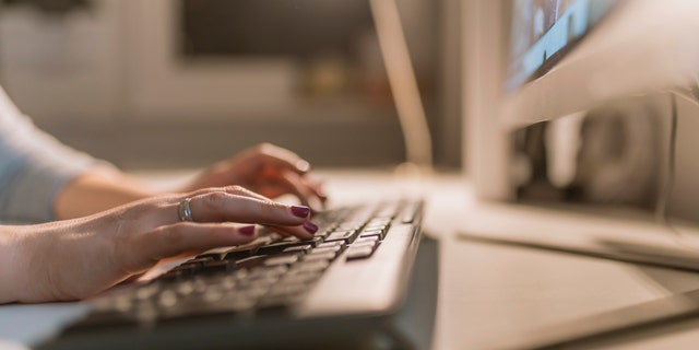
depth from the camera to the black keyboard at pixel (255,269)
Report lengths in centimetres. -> approximately 82.5 cm
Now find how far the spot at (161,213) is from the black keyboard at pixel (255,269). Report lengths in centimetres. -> approximately 12.2 cm
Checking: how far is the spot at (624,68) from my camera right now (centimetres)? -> approximately 97.3 cm
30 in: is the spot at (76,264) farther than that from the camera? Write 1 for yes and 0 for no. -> 1
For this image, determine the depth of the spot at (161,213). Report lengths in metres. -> approximately 0.911 m
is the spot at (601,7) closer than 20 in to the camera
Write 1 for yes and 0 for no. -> 0
